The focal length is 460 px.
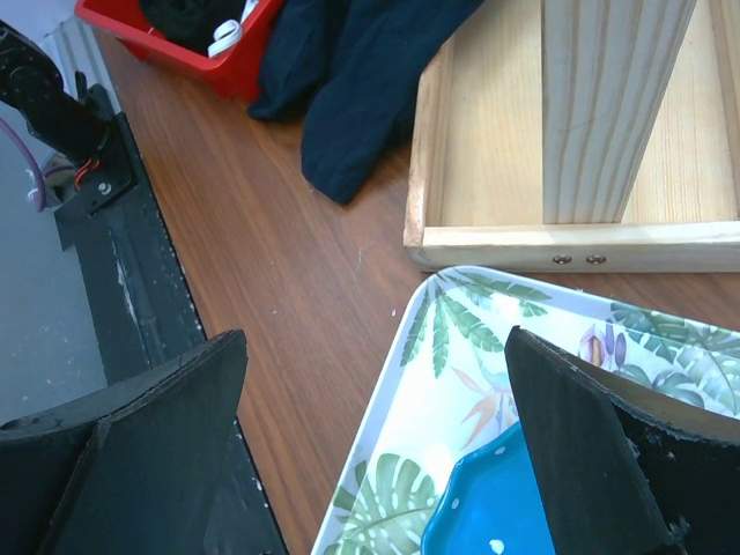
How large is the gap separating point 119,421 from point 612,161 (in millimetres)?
234

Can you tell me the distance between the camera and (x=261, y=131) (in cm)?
48.3

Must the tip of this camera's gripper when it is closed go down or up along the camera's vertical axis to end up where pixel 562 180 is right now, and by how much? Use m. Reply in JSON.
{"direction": "up", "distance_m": 0.074}

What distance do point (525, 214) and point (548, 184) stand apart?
10.3cm

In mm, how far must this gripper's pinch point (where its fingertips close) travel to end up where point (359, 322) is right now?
228

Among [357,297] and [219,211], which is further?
[219,211]

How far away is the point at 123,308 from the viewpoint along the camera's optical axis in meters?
0.460

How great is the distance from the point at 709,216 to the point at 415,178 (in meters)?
0.205

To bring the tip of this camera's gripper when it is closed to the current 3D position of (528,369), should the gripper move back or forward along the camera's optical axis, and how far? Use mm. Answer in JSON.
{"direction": "back", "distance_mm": 22}

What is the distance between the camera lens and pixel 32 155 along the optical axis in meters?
0.604

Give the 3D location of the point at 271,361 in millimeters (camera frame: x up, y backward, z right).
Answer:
(-66, -392, -93)

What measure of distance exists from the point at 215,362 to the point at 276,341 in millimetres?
279

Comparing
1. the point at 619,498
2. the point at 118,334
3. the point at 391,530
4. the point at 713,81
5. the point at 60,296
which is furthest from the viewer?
the point at 60,296

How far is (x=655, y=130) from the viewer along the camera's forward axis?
340mm

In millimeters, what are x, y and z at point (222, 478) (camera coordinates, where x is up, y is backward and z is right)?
(-158, -369, -128)

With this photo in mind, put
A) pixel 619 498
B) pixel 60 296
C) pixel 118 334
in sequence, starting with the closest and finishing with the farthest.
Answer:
pixel 619 498
pixel 118 334
pixel 60 296

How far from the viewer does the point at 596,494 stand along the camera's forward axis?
0.292ft

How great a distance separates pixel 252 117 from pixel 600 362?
413mm

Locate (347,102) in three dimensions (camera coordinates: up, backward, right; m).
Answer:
(0.166, -0.412, -0.029)

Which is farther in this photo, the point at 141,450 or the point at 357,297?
the point at 357,297

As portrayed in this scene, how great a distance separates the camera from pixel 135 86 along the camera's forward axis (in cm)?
58.7

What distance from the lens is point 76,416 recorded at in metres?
0.077

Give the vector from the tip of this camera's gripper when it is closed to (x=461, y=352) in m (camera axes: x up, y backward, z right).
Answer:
(-0.032, -0.186, 0.062)

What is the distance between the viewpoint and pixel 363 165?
1.318 ft

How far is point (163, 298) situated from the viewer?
1.476 ft

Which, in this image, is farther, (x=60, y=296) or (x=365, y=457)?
(x=60, y=296)
